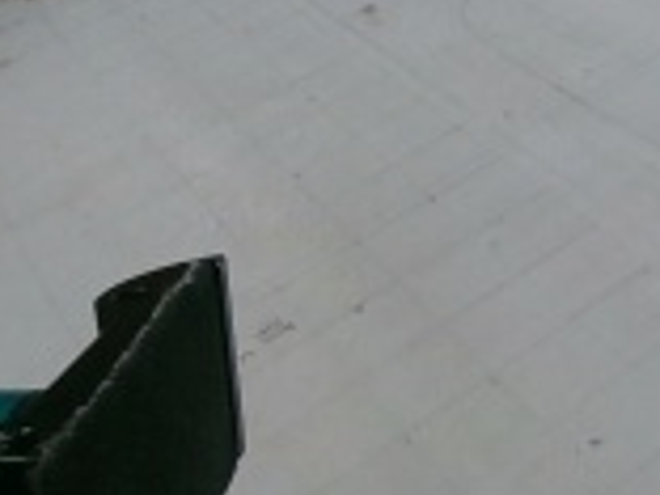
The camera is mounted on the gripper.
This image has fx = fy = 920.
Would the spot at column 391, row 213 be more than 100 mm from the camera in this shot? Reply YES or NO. YES
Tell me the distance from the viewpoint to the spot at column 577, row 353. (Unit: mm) 194 mm
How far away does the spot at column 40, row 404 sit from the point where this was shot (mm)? 77 mm
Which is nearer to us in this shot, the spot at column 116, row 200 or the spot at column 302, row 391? The spot at column 302, row 391
